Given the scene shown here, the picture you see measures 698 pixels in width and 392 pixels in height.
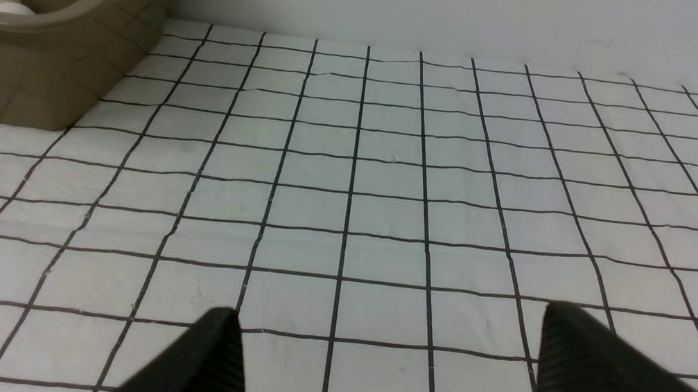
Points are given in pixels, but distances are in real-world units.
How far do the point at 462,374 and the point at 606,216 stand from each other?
17.0 cm

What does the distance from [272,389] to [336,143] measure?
20.5 centimetres

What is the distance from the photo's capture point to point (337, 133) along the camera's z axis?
1.481ft

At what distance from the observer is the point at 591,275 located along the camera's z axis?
0.35m

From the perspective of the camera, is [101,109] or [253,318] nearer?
[253,318]

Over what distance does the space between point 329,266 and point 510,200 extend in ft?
0.45

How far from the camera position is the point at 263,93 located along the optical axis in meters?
0.49

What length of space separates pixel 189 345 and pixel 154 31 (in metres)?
0.47

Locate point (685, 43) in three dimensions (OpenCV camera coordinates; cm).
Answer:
(29.5, -13.4, 54.2)

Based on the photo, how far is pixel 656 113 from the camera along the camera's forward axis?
1.697ft

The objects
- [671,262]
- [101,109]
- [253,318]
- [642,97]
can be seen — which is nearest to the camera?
[253,318]

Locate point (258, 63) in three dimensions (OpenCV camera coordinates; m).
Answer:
(-0.075, -0.111, 0.529)

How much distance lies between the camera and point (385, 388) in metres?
0.28

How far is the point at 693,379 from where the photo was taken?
0.985ft

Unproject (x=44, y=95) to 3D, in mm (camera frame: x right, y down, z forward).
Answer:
(-189, -63, 400)

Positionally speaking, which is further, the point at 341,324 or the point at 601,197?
the point at 601,197

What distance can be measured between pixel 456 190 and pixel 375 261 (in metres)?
0.09

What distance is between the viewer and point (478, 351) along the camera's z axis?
0.30 meters

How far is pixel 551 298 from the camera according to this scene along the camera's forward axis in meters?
0.33

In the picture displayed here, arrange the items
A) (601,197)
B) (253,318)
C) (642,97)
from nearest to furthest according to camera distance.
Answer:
(253,318) → (601,197) → (642,97)

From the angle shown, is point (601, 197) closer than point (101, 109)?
Yes

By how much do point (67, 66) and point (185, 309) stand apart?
185 millimetres

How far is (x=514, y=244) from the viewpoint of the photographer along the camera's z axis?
36.9cm
